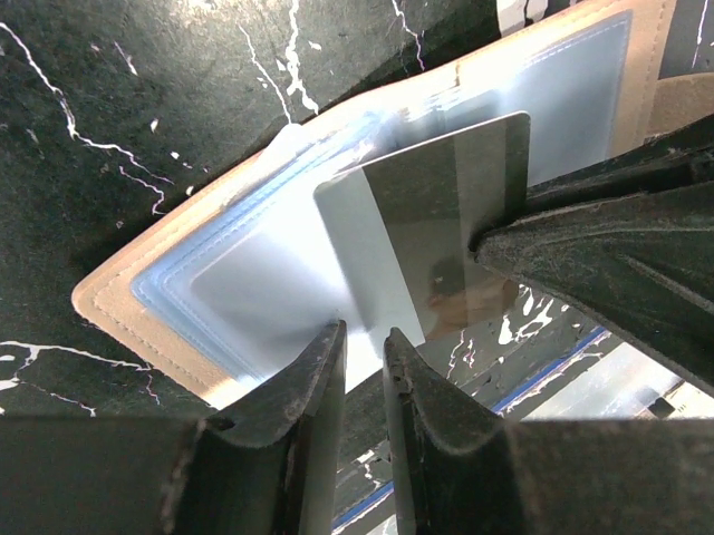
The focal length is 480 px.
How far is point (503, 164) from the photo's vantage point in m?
0.122

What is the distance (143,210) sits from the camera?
10.5 cm

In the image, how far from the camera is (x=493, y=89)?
0.117 m

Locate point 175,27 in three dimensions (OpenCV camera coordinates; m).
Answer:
(-0.032, -0.043, 0.086)

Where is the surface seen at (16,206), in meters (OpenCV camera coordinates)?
(-0.064, -0.011, 0.091)

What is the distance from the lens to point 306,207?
11.5 cm

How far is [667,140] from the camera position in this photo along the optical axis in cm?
11.4

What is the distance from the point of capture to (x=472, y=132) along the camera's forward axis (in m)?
0.112

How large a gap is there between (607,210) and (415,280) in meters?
0.057

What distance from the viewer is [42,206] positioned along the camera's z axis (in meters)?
0.093

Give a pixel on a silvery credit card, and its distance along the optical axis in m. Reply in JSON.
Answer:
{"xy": [441, 213], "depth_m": 0.129}

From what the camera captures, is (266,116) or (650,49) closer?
(266,116)

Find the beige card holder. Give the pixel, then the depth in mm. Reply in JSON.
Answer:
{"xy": [183, 294], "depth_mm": 114}

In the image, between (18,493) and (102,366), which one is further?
(102,366)

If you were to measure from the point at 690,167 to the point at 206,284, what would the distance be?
0.378 feet

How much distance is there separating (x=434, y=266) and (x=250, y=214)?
0.197ft

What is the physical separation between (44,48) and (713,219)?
0.412 feet

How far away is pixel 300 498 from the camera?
69 millimetres

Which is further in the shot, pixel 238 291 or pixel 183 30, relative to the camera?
pixel 238 291
